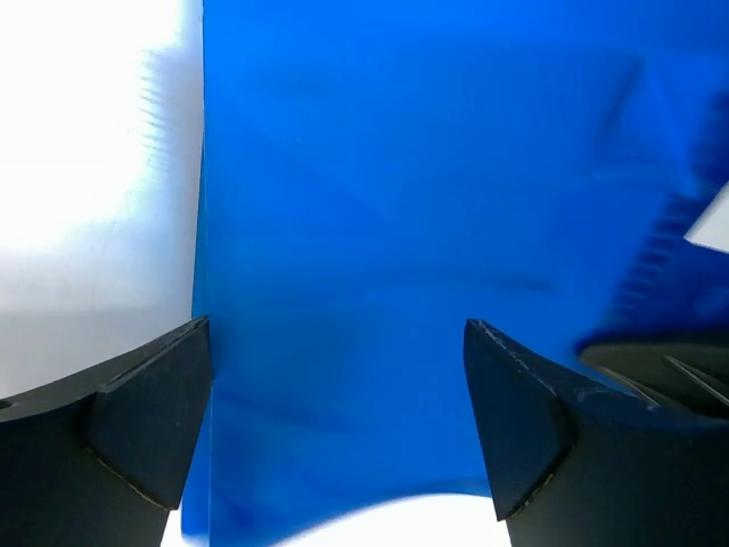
**Question:** What's the z-distance of the surface at (x=684, y=441) from the camera? Roughly is fine. Spell it out.
**Answer:** five centimetres

**Question:** At what distance from the camera does the surface at (x=483, y=250) appear? Roughly is fine. Spell it out.
**Answer:** twenty centimetres

**Question:** Depth to the blue sheet at (x=433, y=205), please. Roughly is fine. Spell it out.
**Answer:** nineteen centimetres

**Question:** Is the surface at (x=281, y=188) less than 38 centimetres from the camera? Answer yes or no.
**Answer:** yes

